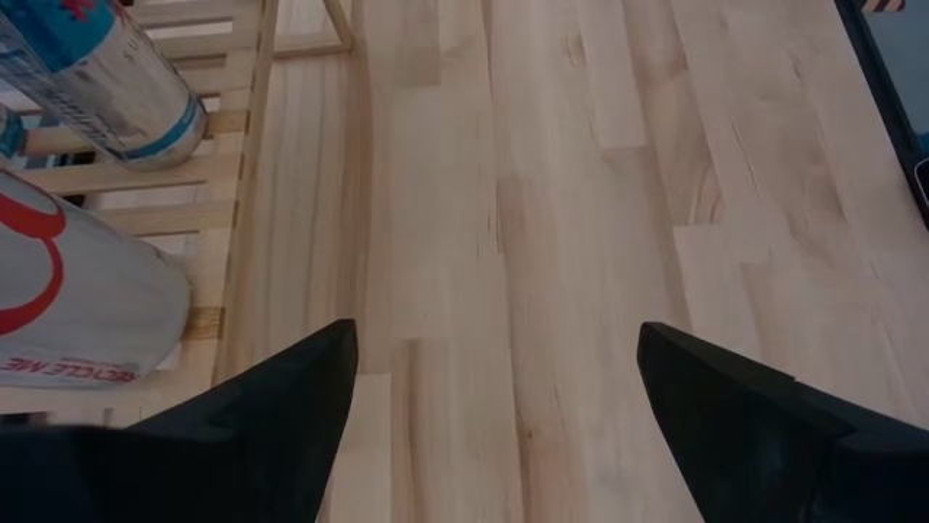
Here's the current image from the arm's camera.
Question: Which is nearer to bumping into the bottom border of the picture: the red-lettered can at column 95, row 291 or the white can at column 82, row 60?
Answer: The red-lettered can

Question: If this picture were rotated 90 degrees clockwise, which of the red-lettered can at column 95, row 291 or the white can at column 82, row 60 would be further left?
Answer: The red-lettered can

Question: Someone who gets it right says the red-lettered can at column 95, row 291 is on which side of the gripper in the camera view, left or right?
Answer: Left

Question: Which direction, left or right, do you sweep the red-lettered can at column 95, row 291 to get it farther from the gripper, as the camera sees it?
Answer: Left

